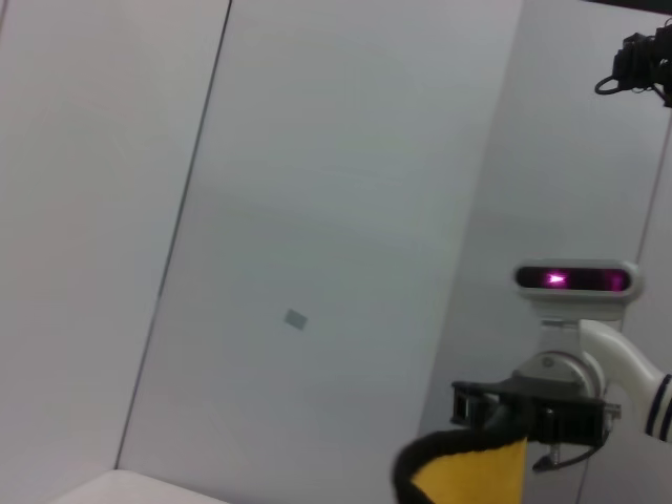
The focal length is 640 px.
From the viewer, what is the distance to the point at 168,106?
80.6 cm

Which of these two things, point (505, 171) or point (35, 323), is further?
point (505, 171)

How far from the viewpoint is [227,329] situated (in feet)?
2.923

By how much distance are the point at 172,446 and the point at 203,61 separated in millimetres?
527

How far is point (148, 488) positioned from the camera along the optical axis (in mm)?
848

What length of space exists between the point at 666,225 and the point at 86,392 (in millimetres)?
1056

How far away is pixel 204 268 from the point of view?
0.890 metres

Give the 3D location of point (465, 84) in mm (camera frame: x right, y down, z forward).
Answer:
(192, -240, 905)

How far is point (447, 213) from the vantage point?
0.905 m

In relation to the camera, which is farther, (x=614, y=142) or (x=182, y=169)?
(x=614, y=142)

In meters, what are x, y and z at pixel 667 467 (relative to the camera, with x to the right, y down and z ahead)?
(0.578, 0.365, 1.103)

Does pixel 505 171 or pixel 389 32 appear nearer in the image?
pixel 389 32

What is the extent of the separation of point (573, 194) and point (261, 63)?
2.166 ft

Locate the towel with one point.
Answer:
(467, 478)

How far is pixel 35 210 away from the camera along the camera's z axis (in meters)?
0.604

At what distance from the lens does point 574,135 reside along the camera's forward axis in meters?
1.223

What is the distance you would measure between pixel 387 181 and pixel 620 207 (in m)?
0.563

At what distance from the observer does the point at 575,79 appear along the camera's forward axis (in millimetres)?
1218
